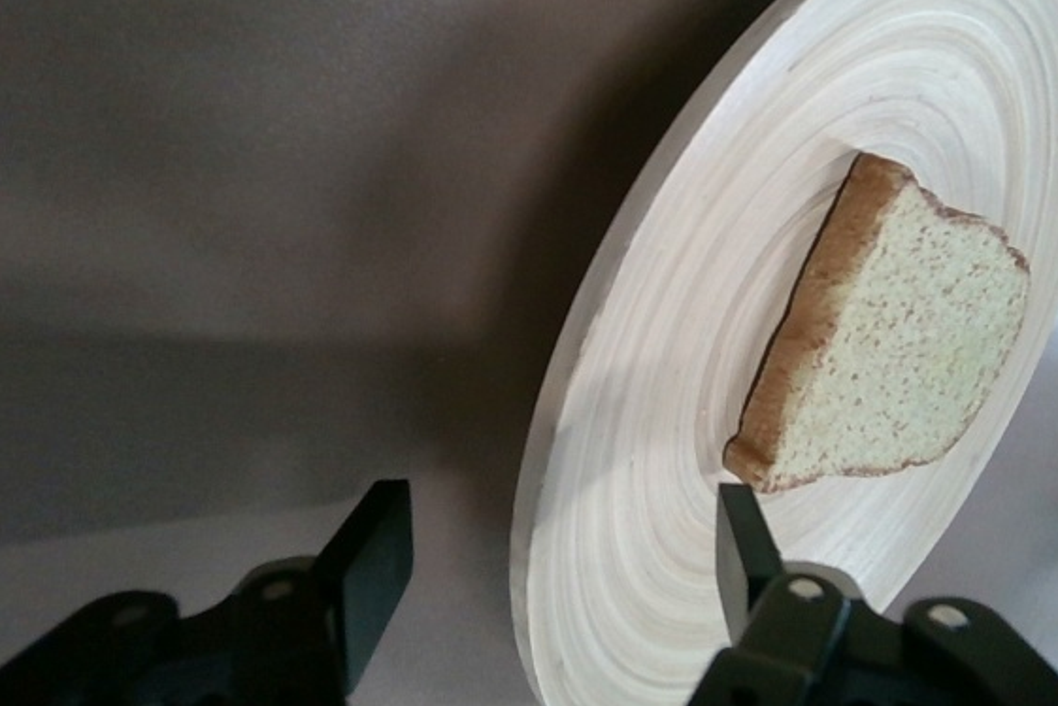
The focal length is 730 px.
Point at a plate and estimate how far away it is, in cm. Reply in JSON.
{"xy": [659, 559], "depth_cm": 24.2}
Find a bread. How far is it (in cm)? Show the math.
Position in the image: (906, 342)
Edges: (827, 476), (954, 208)
Apparent size = sqrt((954 - 827)^2 + (476 - 208)^2) = 297 px
True size ≈ 11.0 cm
Distance from the camera = focal length * true size / apparent size = 730 * 11.0 / 297 = 27.0 cm
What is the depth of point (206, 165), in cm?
13.1
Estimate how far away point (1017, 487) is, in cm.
64.2
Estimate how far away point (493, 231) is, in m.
0.177
